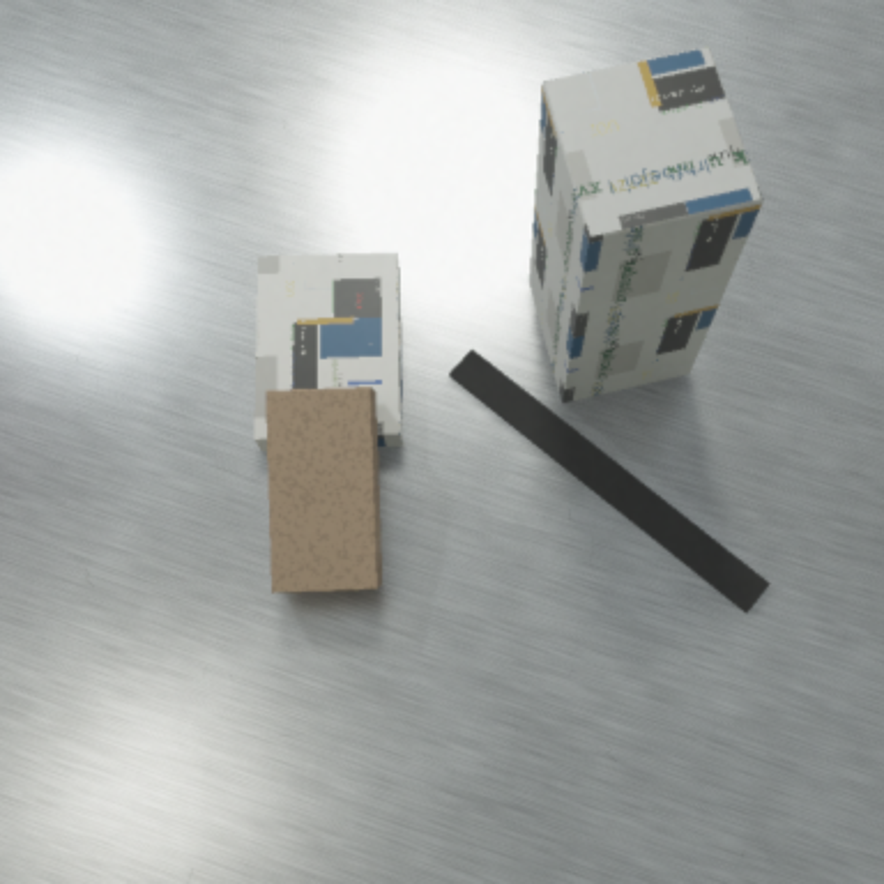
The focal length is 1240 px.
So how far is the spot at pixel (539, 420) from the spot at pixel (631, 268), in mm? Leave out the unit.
151
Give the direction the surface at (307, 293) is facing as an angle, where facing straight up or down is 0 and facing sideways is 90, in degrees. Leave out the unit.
0
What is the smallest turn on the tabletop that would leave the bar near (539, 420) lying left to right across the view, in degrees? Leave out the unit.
41
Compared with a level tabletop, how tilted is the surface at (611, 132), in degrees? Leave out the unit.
0
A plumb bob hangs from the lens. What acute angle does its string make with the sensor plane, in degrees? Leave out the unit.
72
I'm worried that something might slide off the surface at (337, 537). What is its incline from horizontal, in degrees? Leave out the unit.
15
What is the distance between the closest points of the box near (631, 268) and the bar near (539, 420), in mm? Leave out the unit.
8
